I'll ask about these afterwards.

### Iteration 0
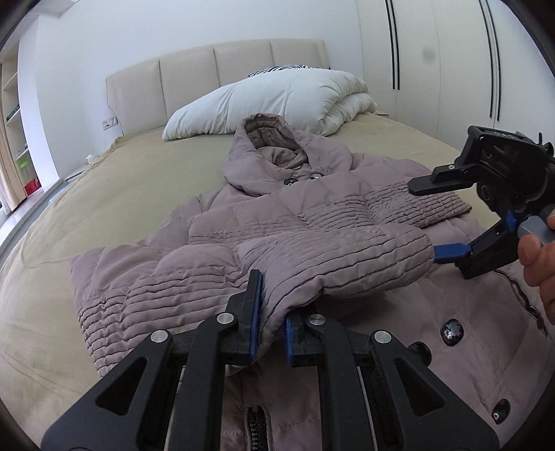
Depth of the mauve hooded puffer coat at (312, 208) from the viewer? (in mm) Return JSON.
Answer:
{"answer_mm": 261}
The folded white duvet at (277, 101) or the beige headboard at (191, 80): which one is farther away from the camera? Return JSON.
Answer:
{"answer": "beige headboard"}
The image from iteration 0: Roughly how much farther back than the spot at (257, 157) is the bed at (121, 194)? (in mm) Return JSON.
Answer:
{"answer_mm": 70}
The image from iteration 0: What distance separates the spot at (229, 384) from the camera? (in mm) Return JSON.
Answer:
{"answer_mm": 128}

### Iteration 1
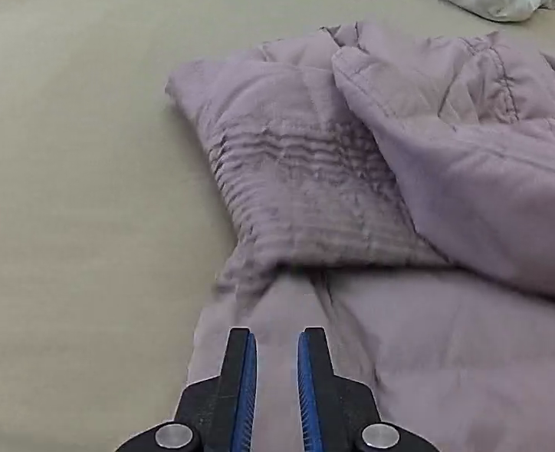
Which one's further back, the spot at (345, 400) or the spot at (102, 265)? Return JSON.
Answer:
{"answer": "spot at (102, 265)"}
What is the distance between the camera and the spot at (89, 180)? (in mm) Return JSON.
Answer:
{"answer_mm": 298}
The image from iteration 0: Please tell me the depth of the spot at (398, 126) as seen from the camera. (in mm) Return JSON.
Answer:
{"answer_mm": 762}
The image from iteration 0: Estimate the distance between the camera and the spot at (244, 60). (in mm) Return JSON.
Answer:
{"answer_mm": 1271}
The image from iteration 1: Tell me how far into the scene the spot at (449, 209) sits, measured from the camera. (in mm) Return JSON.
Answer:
{"answer_mm": 245}
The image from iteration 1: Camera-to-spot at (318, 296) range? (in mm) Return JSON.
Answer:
{"answer_mm": 243}
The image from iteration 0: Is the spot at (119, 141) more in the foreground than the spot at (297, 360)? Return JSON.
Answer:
{"answer": false}
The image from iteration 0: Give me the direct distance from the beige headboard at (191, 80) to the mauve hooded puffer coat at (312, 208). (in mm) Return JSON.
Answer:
{"answer_mm": 1582}
